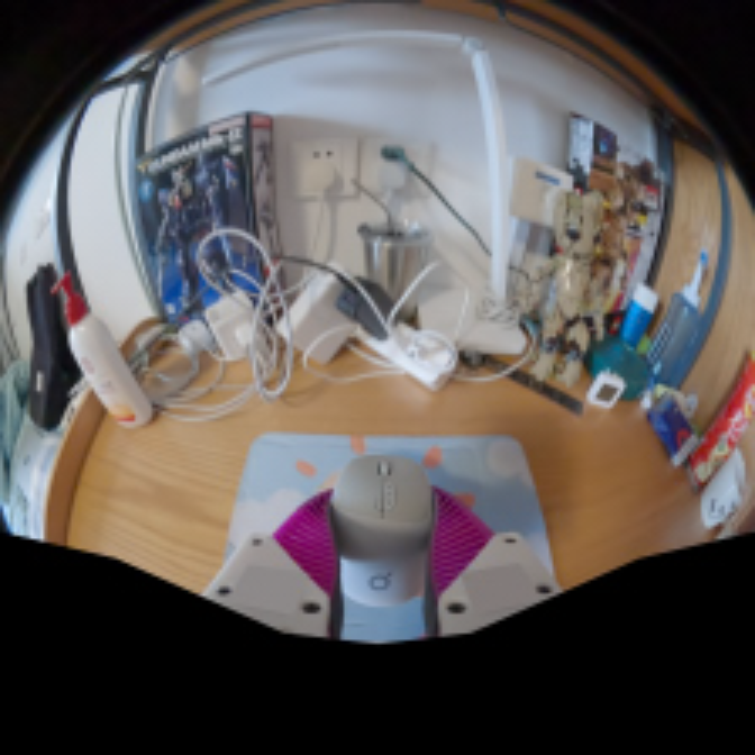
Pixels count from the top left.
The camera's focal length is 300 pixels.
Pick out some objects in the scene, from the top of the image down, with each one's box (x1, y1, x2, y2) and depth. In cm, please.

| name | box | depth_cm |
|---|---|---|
| white desk lamp | [202, 30, 526, 354] | 35.7 |
| Gundam model kit box | [135, 115, 280, 324] | 24.3 |
| beige robot figure | [533, 192, 603, 388] | 24.6 |
| metal cup | [357, 222, 431, 320] | 31.7 |
| black power adapter | [337, 276, 394, 340] | 27.8 |
| white cable | [479, 286, 519, 327] | 37.9 |
| white power strip | [357, 324, 455, 391] | 29.4 |
| white cable | [162, 384, 256, 421] | 28.3 |
| light blue mouse pad | [226, 435, 553, 644] | 24.1 |

